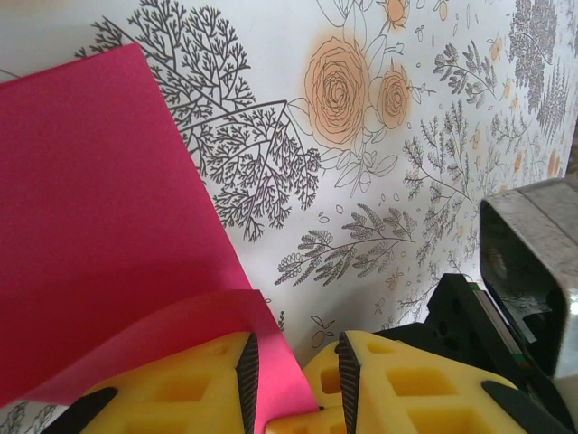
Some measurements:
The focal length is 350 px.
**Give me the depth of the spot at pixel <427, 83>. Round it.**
0.19 metres.

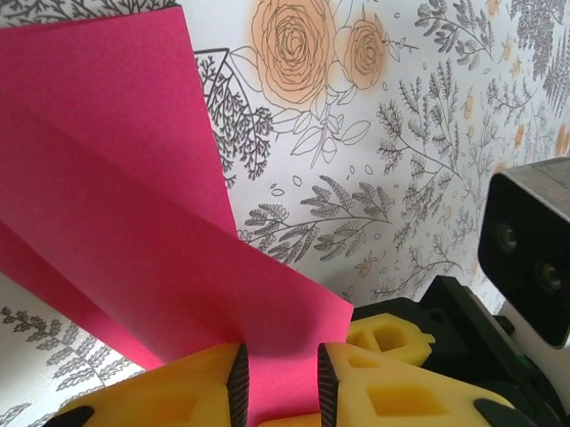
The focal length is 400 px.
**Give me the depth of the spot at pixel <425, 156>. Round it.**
0.22 metres.

